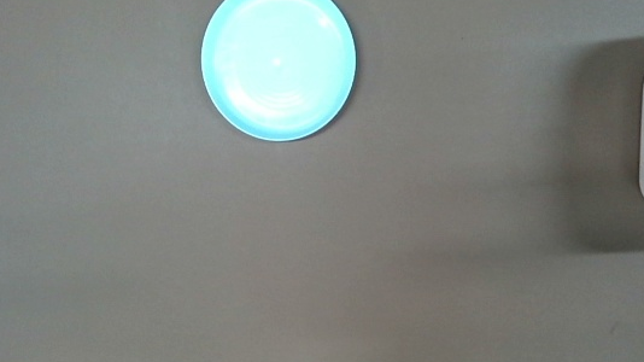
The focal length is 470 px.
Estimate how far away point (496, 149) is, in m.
0.578
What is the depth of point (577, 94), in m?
0.561
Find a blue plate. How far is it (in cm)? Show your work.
Location: (277, 51)
Edges: (202, 59), (355, 59)
Span in pixels = 355 - 202 = 153 px
True span ~ 18.5 cm
Depth = focal length * true span / span in pixels = 470 * 18.5 / 153 = 56.8 cm
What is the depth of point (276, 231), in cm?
61.3
